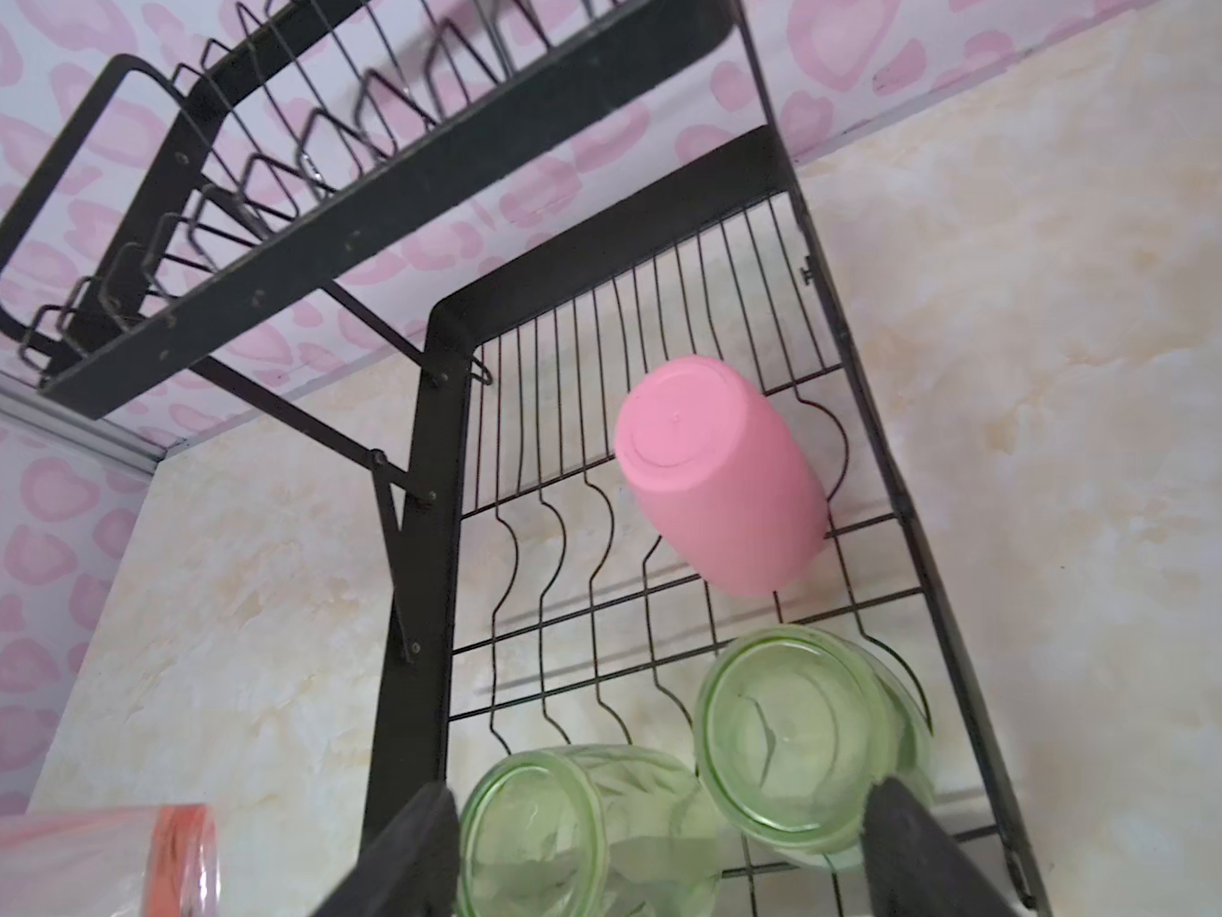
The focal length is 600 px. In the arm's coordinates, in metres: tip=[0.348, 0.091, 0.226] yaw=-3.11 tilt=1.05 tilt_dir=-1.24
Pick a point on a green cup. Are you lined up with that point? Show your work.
Green cup: pixel (810, 724)
Where the gripper would land, going straight down: (809, 825)
Error right in the image ~ 0.004 m
Error up in the image ~ 0.026 m
Image right, in the arm's axes = (cos(yaw), sin(yaw)) = (cos(-3.11), sin(-3.11)) = (-1.000, -0.032)
Image up, in the arm's axes = (-sin(yaw), cos(yaw)) = (0.032, -1.000)
Move = error right * image right + error up * image up = 0.004 * (-1.000, -0.032) + 0.026 * (0.032, -1.000) = (-0.003, -0.026) m
Goal = tip + move = (0.348, 0.091) + (-0.003, -0.026) = (0.345, 0.065) m
Length of the move = sqrt((-0.003)**2 + (-0.026)**2) = 0.026 m
Lined up (within 0.02 m)? 0.026 >= 0.02, so no
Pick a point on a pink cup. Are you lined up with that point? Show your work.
Pink cup: pixel (708, 453)
Where the gripper would land, going straight down: (809, 825)
Error right in the image ~ -0.017 m
Error up in the image ~ 0.115 m
Image right, in the arm's axes = (cos(yaw), sin(yaw)) = (cos(-3.11), sin(-3.11)) = (-1.000, -0.032)
Image up, in the arm's axes = (-sin(yaw), cos(yaw)) = (0.032, -1.000)
Move = error right * image right + error up * image up = -0.017 * (-1.000, -0.032) + 0.115 * (0.032, -1.000) = (0.021, -0.114) m
Goal = tip + move = (0.348, 0.091) + (0.021, -0.114) = (0.369, -0.023) m
Length of the move = sqrt(0.021**2 + (-0.114)**2) = 0.116 m
Lined up (within 0.02 m)? 0.116 >= 0.02, so no
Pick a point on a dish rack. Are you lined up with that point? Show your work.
Dish rack: pixel (625, 282)
Where the gripper would land, going straight down: (809, 825)
Error right in the image ~ -0.118 m
Error up in the image ~ 0.349 m
Image right, in the arm's axes = (cos(yaw), sin(yaw)) = (cos(-3.11), sin(-3.11)) = (-1.000, -0.032)
Image up, in the arm's axes = (-sin(yaw), cos(yaw)) = (0.032, -1.000)
Move = error right * image right + error up * image up = -0.118 * (-1.000, -0.032) + 0.349 * (0.032, -1.000) = (0.129, -0.345) m
Goal = tip + move = (0.348, 0.091) + (0.129, -0.345) = (0.477, -0.254) m
Length of the move = sqrt(0.129**2 + (-0.345)**2) = 0.368 m
Lined up (within 0.02 m)? 0.368 >= 0.02, so no
